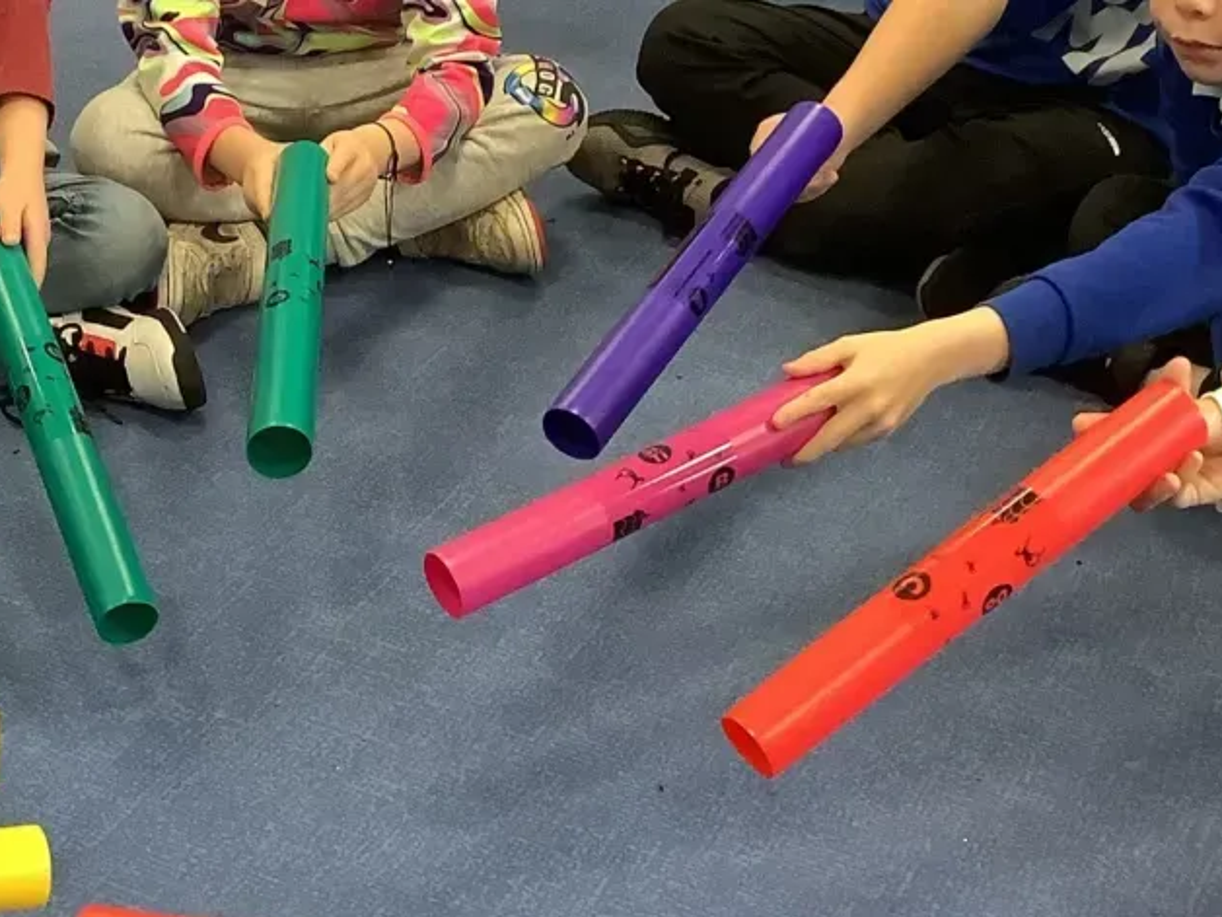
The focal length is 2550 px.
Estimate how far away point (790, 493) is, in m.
1.85
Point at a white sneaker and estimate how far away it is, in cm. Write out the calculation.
Position in the image: (131, 359)
Edge pixels: (55, 333), (205, 384)
Span in the image = sqrt((205 - 55)^2 + (384 - 333)^2) = 158 px
Real span: about 11.9 cm
Distance = focal length * real span / span in the image = 2550 * 11.9 / 158 = 192.1 cm
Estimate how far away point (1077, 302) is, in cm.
167.6
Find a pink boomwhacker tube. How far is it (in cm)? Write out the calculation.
Position in the image: (617, 501)
Edge pixels: (432, 588), (827, 374)
Span in the image = sqrt((827 - 432)^2 + (588 - 374)^2) = 449 px
Real span: about 27.4 cm
Distance = focal length * real span / span in the image = 2550 * 27.4 / 449 = 155.6 cm
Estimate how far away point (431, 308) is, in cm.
209.9
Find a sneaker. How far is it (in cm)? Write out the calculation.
Position in the image: (646, 168)
Edge pixels: (588, 135), (711, 205)
Span in the image = sqrt((711 - 588)^2 + (205 - 135)^2) = 142 px
Real span: about 12.4 cm
Distance = focal length * real span / span in the image = 2550 * 12.4 / 142 = 222.7 cm
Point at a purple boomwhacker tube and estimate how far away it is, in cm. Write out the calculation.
Position in the image: (691, 283)
Edge pixels: (561, 450), (829, 110)
Span in the image = sqrt((829 - 561)^2 + (450 - 110)^2) = 433 px
Real span: about 29.2 cm
Distance = focal length * real span / span in the image = 2550 * 29.2 / 433 = 172.0 cm
